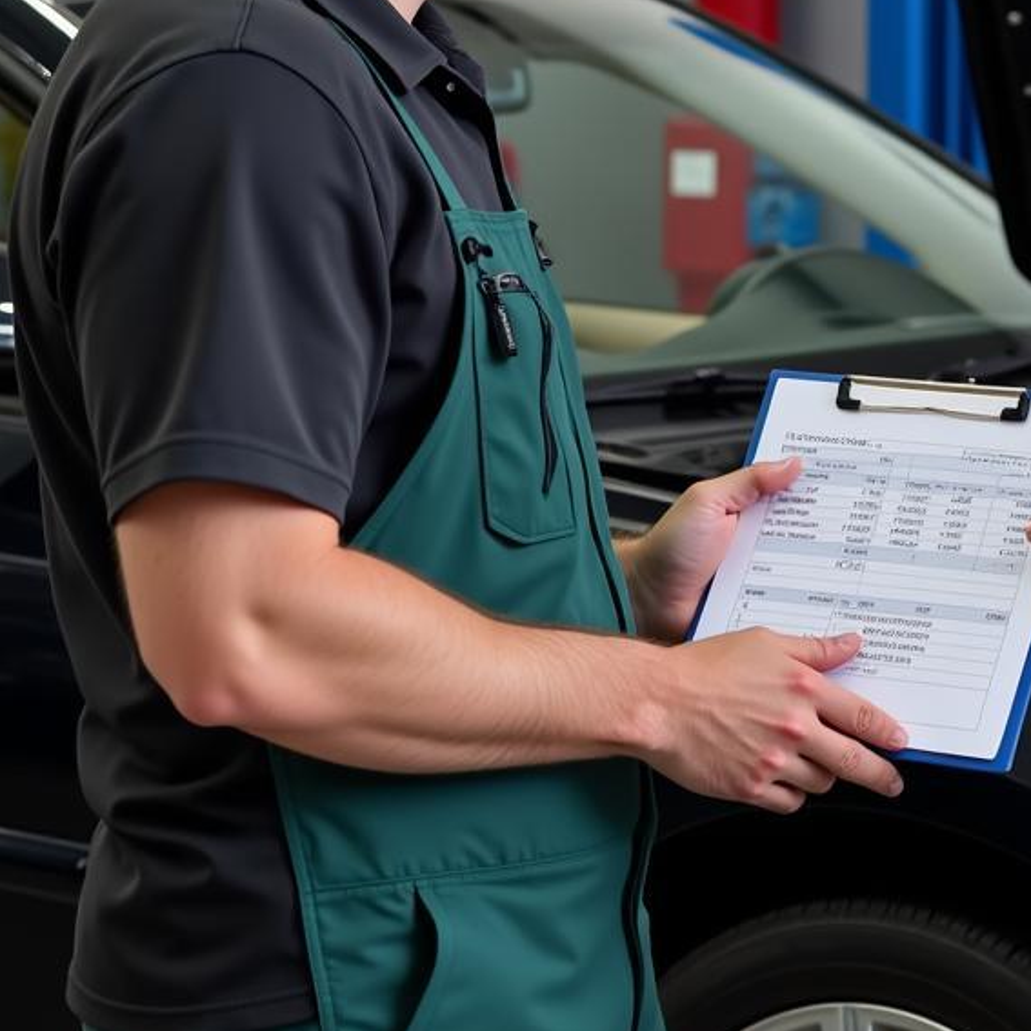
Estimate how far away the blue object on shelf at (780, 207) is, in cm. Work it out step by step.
Opposite edges: (765, 157), (765, 256)
True size ~ 12.9 cm
Size in pixels = 256 - 157 = 99 px
Focal length ~ 2510 px
Depth = focal length * true size / size in pixels = 2510 * 12.9 / 99 = 327.1 cm
